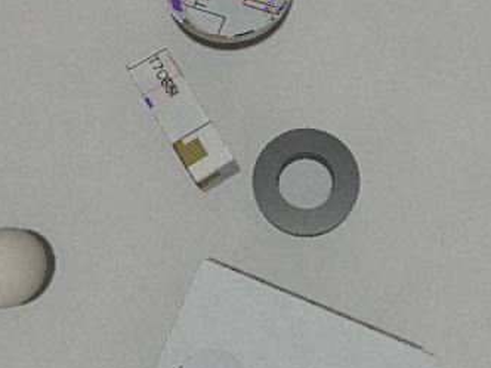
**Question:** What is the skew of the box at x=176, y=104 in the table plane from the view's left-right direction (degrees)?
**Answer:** 59°

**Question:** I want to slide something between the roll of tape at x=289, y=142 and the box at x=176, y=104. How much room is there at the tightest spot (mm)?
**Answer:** 9 mm

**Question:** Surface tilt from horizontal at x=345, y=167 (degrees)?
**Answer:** 0°

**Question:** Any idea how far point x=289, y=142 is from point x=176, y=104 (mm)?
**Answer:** 66 mm

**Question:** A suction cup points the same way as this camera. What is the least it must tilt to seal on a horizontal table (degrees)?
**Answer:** 11°

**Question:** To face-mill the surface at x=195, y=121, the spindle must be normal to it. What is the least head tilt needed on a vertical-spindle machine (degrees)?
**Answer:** 0°

